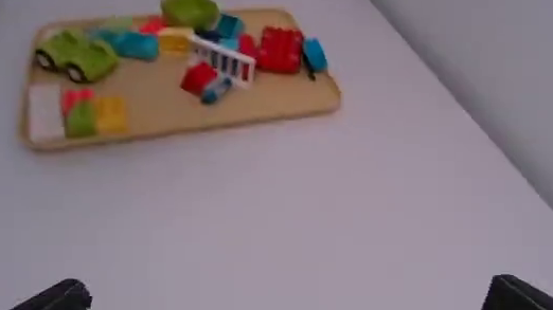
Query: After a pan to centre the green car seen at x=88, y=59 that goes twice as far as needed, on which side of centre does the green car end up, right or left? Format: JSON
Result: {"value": "right"}
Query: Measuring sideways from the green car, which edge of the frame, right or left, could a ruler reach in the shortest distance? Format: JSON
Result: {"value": "left"}
